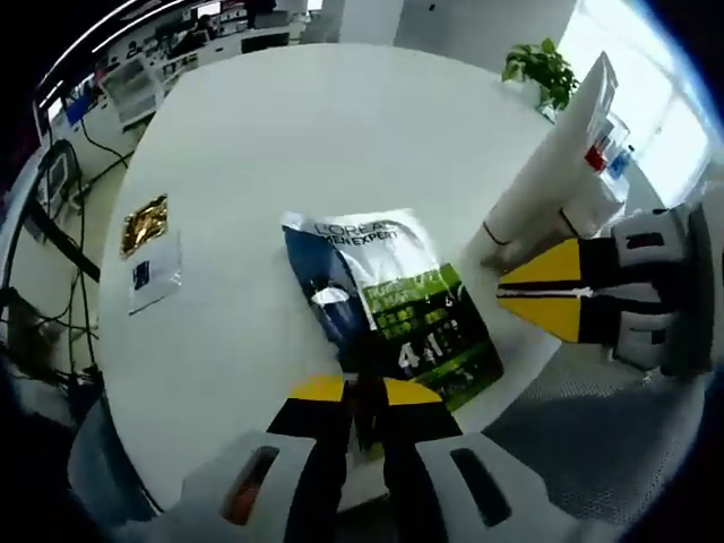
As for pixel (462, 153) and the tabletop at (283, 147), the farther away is pixel (462, 153).
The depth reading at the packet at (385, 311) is 14.6 centimetres.
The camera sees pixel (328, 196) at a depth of 19.9 centimetres.
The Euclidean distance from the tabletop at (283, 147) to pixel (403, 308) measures 21.1 centimetres.
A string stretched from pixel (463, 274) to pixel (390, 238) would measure 6.5 centimetres.
